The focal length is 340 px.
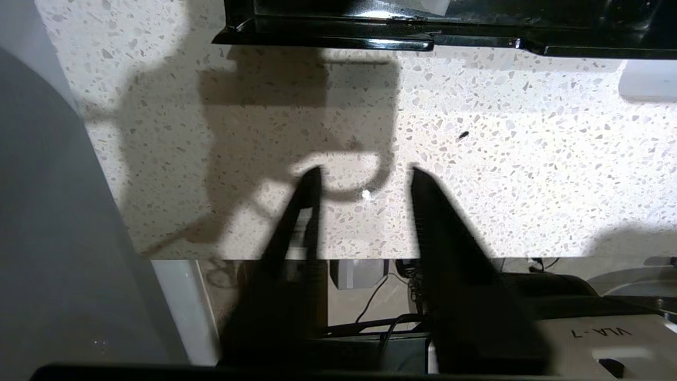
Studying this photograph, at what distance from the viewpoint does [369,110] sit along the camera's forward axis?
0.688 ft

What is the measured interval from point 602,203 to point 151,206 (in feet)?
1.069

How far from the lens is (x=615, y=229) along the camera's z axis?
267 millimetres

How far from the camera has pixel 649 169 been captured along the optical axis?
23.7 cm

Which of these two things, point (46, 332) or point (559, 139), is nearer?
point (559, 139)

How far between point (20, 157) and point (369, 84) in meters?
1.102

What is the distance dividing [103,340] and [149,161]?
52.84 inches

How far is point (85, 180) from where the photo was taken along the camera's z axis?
0.947m

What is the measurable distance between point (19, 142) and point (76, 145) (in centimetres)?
13.2

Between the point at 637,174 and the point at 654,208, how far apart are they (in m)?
0.041

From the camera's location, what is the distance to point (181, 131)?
8.33 inches

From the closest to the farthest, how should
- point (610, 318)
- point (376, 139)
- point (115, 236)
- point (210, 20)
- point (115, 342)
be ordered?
1. point (210, 20)
2. point (376, 139)
3. point (610, 318)
4. point (115, 236)
5. point (115, 342)

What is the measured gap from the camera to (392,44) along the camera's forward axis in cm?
13.8

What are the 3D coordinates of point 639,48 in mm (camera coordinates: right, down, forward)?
(121, -58, 139)

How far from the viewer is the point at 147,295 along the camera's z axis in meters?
1.165

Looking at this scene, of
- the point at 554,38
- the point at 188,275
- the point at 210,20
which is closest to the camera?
the point at 554,38

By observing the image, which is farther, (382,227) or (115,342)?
(115,342)

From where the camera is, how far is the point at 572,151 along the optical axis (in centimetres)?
22.9

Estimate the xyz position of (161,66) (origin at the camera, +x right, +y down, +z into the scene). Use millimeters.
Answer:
(-99, -70, 191)

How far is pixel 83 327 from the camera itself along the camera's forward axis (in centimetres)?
116.9

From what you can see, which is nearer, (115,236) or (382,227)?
(382,227)

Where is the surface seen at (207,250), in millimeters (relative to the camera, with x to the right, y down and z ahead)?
(-102, 44, 265)

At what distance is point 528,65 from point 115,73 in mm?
234
